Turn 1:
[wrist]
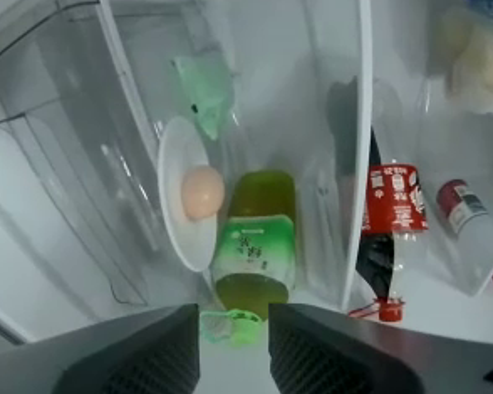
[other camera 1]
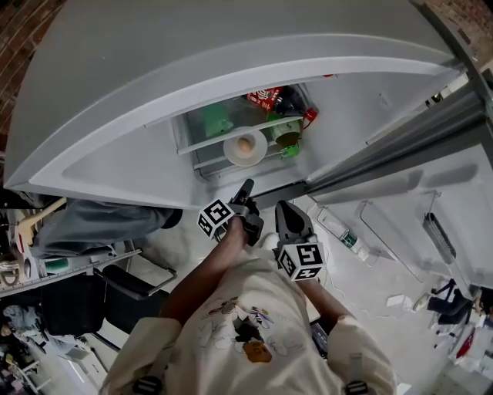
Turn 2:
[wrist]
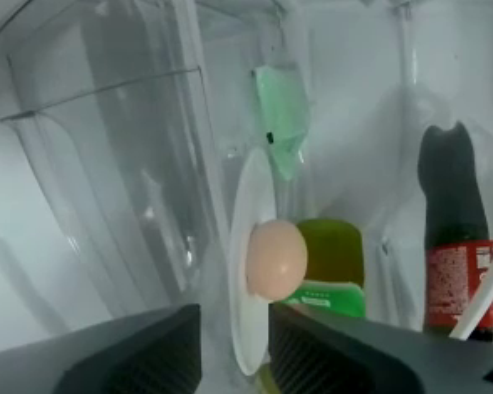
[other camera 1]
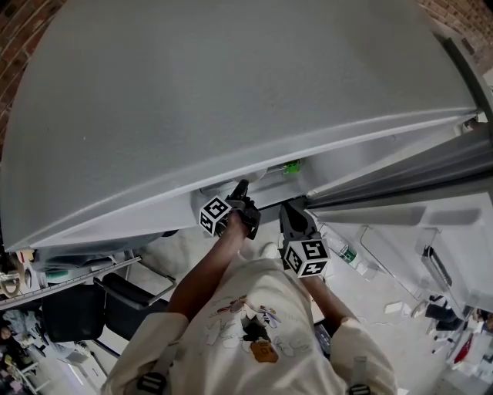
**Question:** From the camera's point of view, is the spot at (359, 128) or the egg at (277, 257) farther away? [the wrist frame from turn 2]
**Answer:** the spot at (359, 128)

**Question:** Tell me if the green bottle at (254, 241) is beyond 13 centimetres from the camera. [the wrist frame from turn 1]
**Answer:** yes

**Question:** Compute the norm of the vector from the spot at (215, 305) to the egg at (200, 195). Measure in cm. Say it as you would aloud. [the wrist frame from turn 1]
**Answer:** fifteen centimetres

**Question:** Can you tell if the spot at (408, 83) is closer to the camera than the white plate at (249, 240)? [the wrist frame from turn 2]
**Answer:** no

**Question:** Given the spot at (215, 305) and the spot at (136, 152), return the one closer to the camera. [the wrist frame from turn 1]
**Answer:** the spot at (136, 152)

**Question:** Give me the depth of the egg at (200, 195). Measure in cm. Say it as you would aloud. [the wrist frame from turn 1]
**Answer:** twenty-three centimetres

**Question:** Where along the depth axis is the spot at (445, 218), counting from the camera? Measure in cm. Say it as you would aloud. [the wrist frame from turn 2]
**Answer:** twenty-three centimetres

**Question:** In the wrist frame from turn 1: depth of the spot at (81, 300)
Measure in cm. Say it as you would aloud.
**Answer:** twenty-seven centimetres

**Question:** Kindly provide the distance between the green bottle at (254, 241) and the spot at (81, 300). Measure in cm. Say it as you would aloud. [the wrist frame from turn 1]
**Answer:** twenty-three centimetres

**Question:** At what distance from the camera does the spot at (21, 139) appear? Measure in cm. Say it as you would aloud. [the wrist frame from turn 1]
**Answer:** nineteen centimetres

